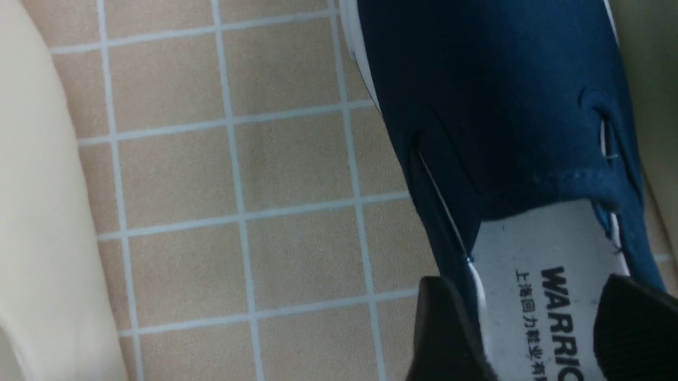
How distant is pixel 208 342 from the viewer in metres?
0.194

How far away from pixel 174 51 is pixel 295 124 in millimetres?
60

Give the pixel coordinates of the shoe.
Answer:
(503, 106)

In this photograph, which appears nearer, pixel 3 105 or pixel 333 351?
pixel 3 105

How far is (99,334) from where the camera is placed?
0.174 metres

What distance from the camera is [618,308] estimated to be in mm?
105

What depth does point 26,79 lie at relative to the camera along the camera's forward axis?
175 millimetres

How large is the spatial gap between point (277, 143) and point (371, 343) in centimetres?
9.1

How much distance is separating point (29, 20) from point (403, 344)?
198 millimetres

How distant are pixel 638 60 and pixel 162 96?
19.3 centimetres

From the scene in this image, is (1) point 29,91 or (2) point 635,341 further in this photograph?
(1) point 29,91

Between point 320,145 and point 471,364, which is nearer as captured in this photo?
point 471,364

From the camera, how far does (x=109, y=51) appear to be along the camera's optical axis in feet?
0.666

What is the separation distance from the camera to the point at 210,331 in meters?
0.195

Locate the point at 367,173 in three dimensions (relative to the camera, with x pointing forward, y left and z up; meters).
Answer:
(0.199, -0.011, 0.009)

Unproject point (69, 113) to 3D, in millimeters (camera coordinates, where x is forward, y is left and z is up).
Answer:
(200, 113, 35)

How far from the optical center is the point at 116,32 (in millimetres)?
204

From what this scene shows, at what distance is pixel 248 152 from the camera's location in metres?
0.200
